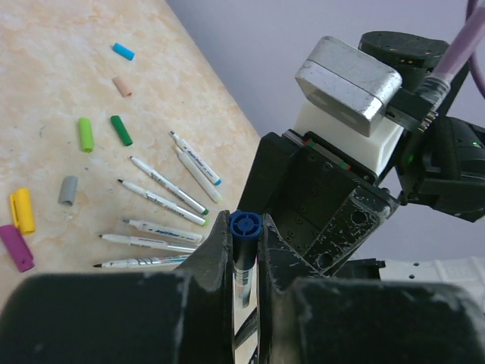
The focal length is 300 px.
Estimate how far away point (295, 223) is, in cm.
19.2
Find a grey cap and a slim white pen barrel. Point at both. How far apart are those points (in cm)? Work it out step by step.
Grey cap: pixel (70, 183), depth: about 30.2 cm
Slim white pen barrel: pixel (204, 182), depth: about 45.3 cm
Gap across the image: about 11.8 cm
Depth gap = 45.3 - 30.2 = 15.1 cm
Total distance = sqrt(gap across the image^2 + depth gap^2) = sqrt(11.8^2 + 15.1^2) = 19.2 cm
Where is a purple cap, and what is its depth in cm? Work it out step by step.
Position in the image: (14, 242)
Opposite edges: (4, 226), (29, 268)
Size in the image = sqrt((29 - 4)^2 + (268 - 226)^2) = 49 px
True size: about 4.1 cm
Depth = focal length * true size / size in the image = 300 * 4.1 / 49 = 25.1 cm
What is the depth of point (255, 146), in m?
0.635
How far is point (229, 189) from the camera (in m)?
0.503
